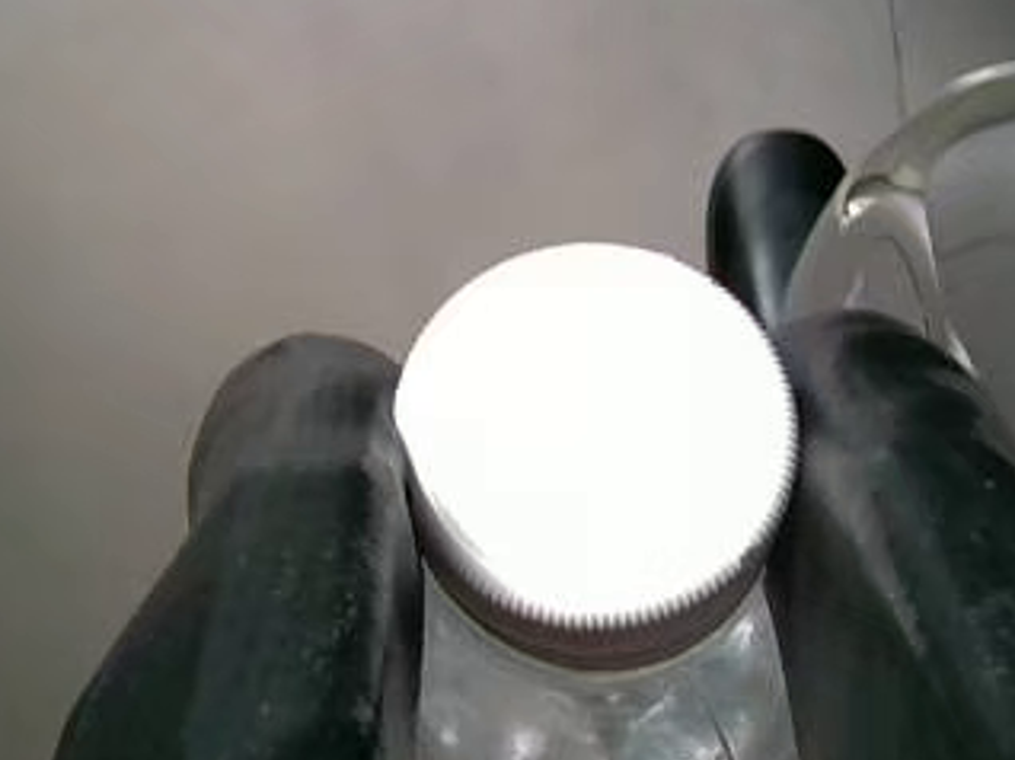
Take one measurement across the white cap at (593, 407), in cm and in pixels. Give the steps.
Real span ≈ 2.9 cm
Edge pixels: (562, 246), (642, 660)
Span in pixels = √((642 − 562)² + (660 − 246)²) = 422 px
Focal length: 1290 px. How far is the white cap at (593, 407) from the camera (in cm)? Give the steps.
Depth = focal length × real span ÷ span in pixels = 1290 × 2.9 ÷ 422 = 8.9 cm
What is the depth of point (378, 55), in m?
0.630
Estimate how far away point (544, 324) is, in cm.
9.1
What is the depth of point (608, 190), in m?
0.624
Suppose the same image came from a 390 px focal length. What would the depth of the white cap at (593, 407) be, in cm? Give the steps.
Depth = focal length × real span ÷ span in pixels = 390 × 2.9 ÷ 422 = 2.7 cm
